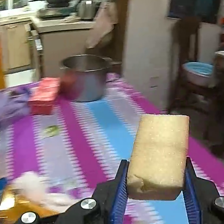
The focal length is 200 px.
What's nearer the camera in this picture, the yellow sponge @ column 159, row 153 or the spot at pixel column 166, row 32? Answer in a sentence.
Between the yellow sponge @ column 159, row 153 and the spot at pixel column 166, row 32, the one more in the foreground is the yellow sponge @ column 159, row 153.
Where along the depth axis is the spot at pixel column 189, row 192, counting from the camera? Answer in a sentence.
The spot at pixel column 189, row 192 lies at roughly 8.2 centimeters from the camera.
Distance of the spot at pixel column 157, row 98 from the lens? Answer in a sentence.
The image puts the spot at pixel column 157, row 98 at a depth of 183.7 centimeters.
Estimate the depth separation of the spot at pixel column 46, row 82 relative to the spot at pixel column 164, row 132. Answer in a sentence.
The camera's distance to the spot at pixel column 46, row 82 is greater than its distance to the spot at pixel column 164, row 132 by 41.2 centimeters.
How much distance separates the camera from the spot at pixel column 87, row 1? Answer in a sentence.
The camera is separated from the spot at pixel column 87, row 1 by 156.0 centimeters.
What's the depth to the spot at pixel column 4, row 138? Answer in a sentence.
Along the camera's viewing axis, the spot at pixel column 4, row 138 is 38.2 centimeters out.
